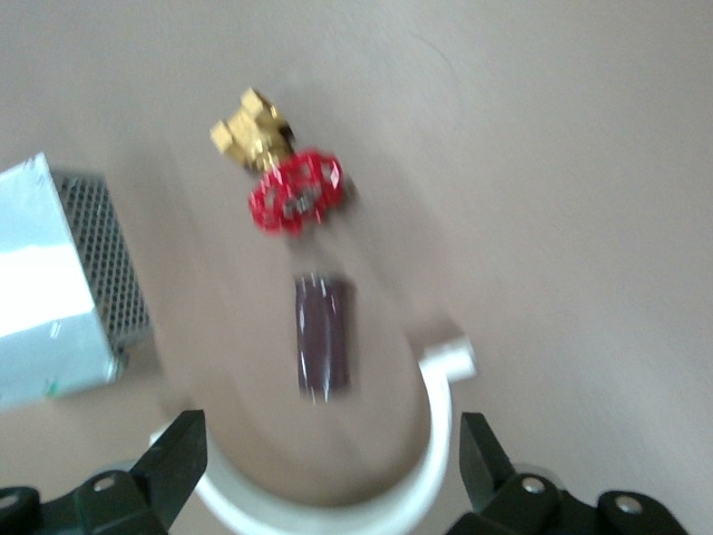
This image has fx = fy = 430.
(1) how long is the thing, the dark capacitor located at <324, 336>
A rough figure will do.
Solution: Approx. 66 mm
(2) Is the breadth of the dark capacitor located at <324, 336> smaller than 10 mm? Return a boolean.
Solution: False
(3) Work out how far the dark capacitor located at <324, 336> is from the red handwheel located at <284, 190>. A rough figure will do.
Solution: Approx. 77 mm
